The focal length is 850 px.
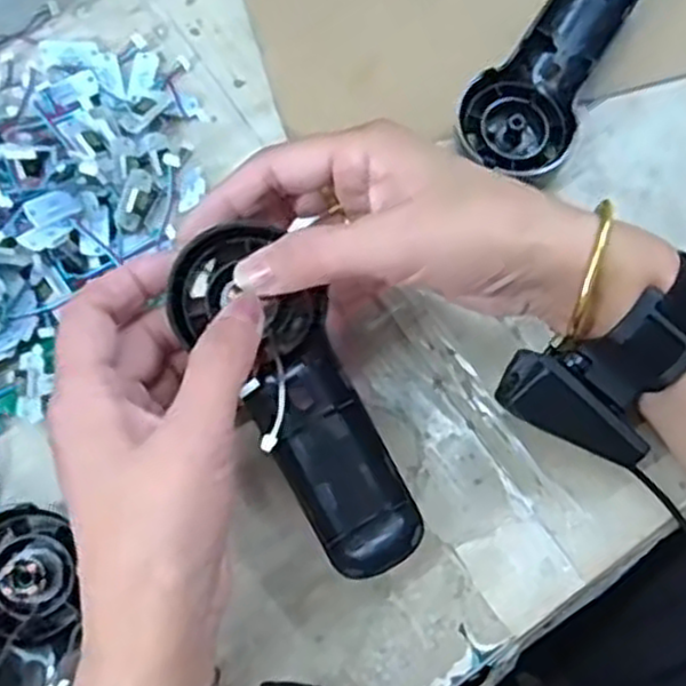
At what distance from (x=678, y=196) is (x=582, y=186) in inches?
2.01

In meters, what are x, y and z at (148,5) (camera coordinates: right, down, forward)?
(-0.102, -0.186, 0.503)

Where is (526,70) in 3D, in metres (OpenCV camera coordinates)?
(0.099, -0.144, 0.446)

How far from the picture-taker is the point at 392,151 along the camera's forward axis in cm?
33.6

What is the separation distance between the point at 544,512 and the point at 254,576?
138 millimetres

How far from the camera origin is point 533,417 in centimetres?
36.1

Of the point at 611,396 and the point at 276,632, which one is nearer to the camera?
the point at 611,396

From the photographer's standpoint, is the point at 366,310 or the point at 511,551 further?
the point at 366,310

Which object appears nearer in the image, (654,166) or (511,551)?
(511,551)

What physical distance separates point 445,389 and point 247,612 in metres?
0.14

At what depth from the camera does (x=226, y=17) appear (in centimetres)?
49.5

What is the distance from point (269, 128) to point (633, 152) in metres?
0.19

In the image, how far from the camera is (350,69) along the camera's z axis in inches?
18.82

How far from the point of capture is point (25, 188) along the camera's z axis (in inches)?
17.14

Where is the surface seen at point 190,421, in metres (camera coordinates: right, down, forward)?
(-0.051, 0.028, 0.314)

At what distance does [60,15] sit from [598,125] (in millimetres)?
298

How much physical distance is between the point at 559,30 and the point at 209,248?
23.1 centimetres

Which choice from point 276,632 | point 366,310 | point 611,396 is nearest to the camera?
point 611,396

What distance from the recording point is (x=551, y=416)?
1.177ft

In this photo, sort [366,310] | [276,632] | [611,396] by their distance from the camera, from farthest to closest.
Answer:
[366,310], [276,632], [611,396]

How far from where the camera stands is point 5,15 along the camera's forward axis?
500mm

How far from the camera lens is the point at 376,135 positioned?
34.2 cm

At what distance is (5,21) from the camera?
0.50 metres
